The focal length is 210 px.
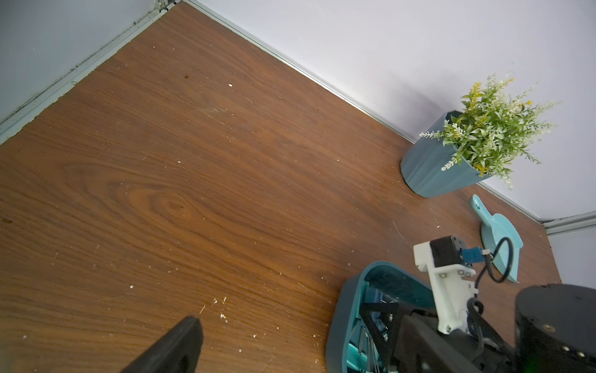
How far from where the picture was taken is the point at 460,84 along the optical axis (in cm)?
43.4

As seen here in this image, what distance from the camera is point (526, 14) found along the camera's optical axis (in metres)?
0.338

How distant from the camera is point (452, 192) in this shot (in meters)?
0.526

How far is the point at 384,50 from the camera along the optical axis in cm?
42.2

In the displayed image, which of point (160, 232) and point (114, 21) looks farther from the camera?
point (114, 21)

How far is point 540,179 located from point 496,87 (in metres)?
0.411

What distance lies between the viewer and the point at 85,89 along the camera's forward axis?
290 millimetres

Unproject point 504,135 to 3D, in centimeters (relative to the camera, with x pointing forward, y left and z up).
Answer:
(32.4, -32.0, 9.2)

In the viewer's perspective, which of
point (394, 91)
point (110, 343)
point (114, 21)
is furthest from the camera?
point (394, 91)

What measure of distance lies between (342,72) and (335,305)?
1.470 feet

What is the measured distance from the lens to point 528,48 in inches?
14.49

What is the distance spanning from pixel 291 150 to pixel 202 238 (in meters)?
0.204

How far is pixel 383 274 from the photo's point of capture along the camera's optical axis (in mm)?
311

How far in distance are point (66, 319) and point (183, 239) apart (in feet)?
0.392

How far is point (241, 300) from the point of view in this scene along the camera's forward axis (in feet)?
0.867

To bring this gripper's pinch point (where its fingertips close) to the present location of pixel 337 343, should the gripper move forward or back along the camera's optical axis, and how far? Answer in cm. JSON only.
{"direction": "forward", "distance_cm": 15.1}

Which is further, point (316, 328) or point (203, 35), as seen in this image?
point (203, 35)

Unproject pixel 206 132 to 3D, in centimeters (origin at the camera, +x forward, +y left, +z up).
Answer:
(33.1, 14.6, 9.8)

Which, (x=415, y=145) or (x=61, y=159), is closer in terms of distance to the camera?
(x=61, y=159)

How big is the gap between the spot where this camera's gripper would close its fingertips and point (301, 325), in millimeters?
213

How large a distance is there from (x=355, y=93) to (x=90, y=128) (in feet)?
1.616

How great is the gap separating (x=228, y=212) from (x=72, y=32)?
33.1 centimetres

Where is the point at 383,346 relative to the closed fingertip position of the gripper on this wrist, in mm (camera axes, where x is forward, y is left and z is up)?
(138, -95, -103)

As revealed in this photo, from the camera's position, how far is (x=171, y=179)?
11.26 inches

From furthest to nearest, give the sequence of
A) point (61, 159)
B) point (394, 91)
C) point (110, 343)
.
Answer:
point (394, 91) → point (61, 159) → point (110, 343)

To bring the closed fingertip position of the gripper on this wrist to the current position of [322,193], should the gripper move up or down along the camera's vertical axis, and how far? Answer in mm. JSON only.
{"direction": "up", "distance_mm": 59}

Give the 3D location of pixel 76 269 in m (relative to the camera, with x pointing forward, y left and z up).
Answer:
(0.218, 0.233, -0.068)
